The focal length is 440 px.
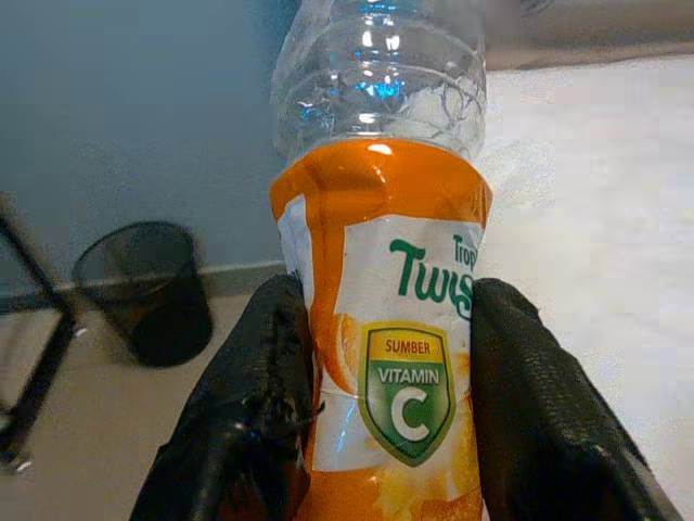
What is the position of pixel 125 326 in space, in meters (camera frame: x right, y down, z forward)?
(-0.470, 0.147, 0.923)

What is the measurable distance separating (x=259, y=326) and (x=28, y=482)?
104.3cm

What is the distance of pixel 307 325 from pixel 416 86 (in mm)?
58

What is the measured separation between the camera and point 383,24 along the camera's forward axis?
0.325 feet

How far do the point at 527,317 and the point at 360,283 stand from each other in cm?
3.0

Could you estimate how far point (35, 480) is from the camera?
82.8 centimetres

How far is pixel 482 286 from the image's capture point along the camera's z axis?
8.6 cm

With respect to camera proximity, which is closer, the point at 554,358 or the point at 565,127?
the point at 554,358

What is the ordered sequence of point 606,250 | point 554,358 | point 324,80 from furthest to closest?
point 606,250 → point 324,80 → point 554,358

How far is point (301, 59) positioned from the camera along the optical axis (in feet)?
0.33

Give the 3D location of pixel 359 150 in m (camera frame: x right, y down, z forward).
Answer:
(0.002, -0.019, 0.077)

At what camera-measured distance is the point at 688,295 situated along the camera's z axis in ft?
1.10

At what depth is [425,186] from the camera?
0.08 m

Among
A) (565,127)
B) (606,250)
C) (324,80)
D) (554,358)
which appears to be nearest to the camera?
(554,358)

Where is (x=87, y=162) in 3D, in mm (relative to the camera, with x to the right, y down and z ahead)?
(-516, -187, 865)

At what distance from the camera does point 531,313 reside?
7.8cm

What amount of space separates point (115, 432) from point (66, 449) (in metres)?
0.10

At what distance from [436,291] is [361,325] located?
0.01 metres

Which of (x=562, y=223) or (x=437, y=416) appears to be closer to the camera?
(x=437, y=416)

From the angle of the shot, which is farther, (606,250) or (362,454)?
(606,250)

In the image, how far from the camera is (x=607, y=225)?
1.313ft

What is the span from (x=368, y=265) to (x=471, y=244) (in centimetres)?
2.2

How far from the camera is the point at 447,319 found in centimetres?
7.7
